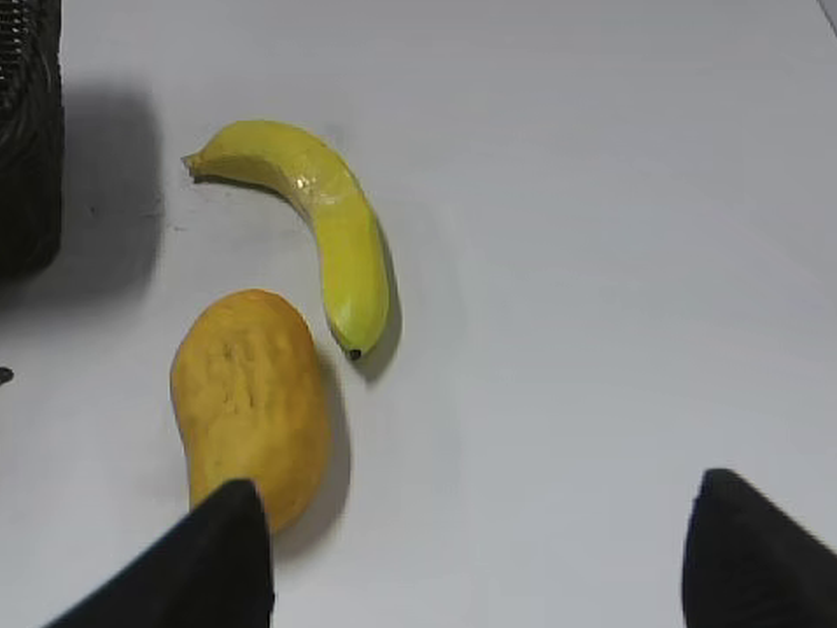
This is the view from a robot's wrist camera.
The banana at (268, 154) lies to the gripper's left.
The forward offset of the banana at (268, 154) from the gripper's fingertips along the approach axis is 0.362 m.
